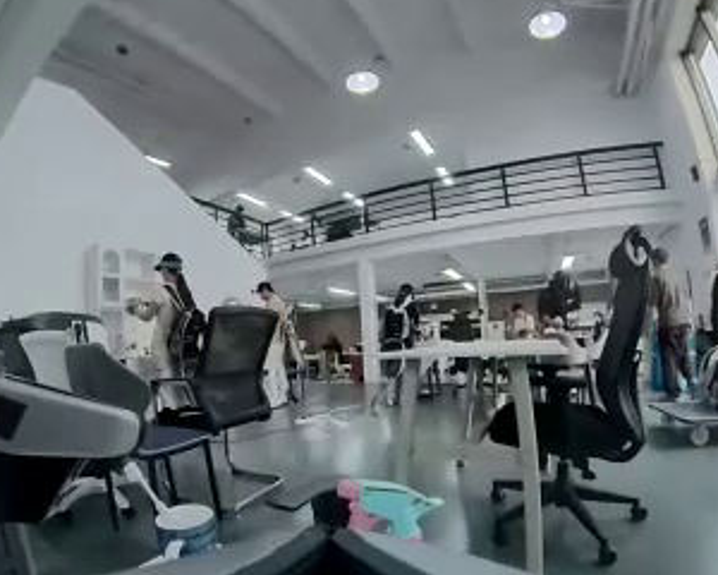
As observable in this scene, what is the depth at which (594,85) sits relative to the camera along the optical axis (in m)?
5.171

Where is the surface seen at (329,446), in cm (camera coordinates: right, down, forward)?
(-21.2, 115.6, 245.6)

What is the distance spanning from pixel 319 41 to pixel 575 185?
4564 mm

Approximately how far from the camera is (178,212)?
4120 millimetres

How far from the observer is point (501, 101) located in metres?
5.887

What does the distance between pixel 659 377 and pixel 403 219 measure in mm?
4728

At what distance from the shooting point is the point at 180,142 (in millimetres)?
7376

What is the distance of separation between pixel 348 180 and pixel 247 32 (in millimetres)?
3736

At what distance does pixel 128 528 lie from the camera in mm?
1122

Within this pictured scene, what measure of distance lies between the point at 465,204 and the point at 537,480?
17.314 feet

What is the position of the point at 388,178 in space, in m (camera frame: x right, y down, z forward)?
(0.677, -2.455, 8.212)

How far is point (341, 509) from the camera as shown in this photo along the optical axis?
11.19 inches

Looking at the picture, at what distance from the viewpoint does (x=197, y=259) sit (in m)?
4.243

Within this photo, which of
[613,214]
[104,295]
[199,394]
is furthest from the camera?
[613,214]

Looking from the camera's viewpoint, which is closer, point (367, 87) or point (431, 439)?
point (431, 439)

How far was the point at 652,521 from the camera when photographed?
1.047 m

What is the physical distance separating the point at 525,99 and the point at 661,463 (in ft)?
19.521

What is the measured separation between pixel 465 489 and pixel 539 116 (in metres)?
6.060

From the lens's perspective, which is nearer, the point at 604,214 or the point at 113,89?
the point at 604,214

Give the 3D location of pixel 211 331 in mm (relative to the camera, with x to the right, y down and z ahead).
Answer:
(-633, 177, 1475)

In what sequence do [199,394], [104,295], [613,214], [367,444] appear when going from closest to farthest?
[199,394] → [367,444] → [104,295] → [613,214]

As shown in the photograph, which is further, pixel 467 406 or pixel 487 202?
pixel 487 202

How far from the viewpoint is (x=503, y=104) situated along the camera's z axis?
5.879 metres
